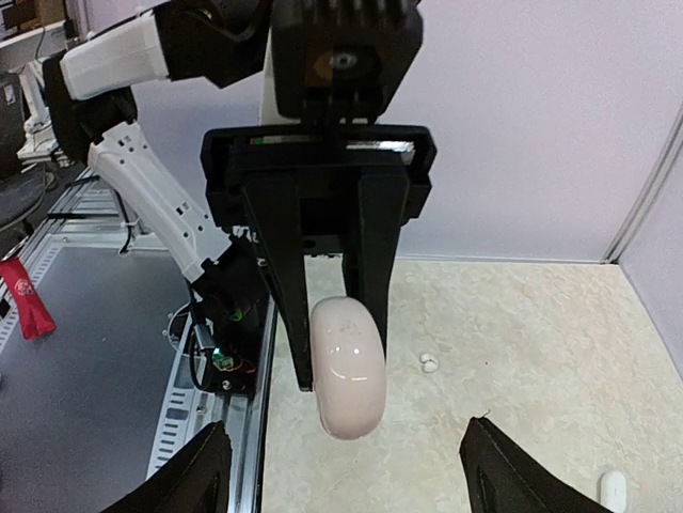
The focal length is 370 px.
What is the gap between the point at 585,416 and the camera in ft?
1.323

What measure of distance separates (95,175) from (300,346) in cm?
93.5

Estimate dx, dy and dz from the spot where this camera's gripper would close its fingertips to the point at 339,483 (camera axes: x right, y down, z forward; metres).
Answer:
(-0.005, 0.200, 0.256)

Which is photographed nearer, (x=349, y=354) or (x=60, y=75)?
(x=349, y=354)

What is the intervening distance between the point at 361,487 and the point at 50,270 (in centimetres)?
64.6

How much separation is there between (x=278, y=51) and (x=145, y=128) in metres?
0.537

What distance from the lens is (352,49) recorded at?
0.262 ft

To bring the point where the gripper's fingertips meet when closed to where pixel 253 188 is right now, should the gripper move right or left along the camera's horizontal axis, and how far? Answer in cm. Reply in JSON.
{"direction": "left", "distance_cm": 3.4}

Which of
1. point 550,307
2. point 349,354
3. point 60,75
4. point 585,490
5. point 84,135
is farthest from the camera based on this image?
point 550,307

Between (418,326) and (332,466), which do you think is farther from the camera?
(418,326)

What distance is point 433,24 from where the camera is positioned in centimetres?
40.4

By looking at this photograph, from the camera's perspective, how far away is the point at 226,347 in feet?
1.423

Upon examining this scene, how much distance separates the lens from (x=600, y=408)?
1.344ft

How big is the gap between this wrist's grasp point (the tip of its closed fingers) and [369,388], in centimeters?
1.7

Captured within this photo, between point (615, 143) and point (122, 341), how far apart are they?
0.876 meters

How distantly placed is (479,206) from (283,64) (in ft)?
1.920

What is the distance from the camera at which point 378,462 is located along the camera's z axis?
1.212 feet

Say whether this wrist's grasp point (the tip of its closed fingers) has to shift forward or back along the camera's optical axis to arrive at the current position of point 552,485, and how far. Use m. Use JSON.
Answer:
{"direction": "back", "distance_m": 0.039}

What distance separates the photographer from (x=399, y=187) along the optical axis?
0.136 metres

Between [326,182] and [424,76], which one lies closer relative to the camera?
[326,182]

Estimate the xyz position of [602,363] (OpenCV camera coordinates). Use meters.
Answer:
(0.417, 0.175, 0.466)

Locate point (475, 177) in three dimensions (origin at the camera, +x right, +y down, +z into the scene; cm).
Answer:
(21.9, -12.8, 56.9)

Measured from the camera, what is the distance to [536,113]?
0.485 meters

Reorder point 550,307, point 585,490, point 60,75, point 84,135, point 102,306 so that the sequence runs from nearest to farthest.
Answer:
1. point 60,75
2. point 84,135
3. point 585,490
4. point 102,306
5. point 550,307

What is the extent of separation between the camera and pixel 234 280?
1.226 ft

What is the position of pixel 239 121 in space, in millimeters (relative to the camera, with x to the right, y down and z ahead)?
(-155, -200, 505)

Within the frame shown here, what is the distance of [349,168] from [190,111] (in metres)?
0.459
